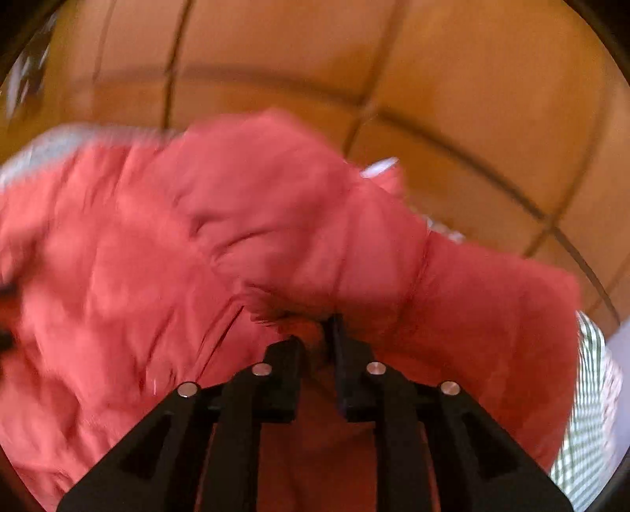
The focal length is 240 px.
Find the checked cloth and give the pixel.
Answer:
[590,394]

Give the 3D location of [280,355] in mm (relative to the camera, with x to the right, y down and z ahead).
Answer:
(-13, 36, 92)

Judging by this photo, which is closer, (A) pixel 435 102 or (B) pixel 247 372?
(B) pixel 247 372

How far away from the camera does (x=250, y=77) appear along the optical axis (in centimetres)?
27.0

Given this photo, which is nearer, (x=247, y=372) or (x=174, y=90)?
(x=247, y=372)

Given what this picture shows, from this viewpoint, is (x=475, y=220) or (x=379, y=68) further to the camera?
(x=475, y=220)

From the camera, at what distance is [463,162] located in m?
0.287

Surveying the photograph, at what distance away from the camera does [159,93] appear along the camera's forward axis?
28.5 cm

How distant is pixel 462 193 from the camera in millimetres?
315

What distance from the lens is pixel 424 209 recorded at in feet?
1.158

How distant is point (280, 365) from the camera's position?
0.280 feet

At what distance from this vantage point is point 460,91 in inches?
8.86

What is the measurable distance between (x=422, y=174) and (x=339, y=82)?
0.184 m

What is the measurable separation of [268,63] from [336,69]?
101mm

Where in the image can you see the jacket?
(197,256)

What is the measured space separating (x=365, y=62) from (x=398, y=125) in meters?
0.107

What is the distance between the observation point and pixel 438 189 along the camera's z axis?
0.326 metres

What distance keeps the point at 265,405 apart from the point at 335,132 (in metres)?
0.359

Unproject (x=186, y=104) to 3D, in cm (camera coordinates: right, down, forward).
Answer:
(-21.9, -27.6, 30.9)
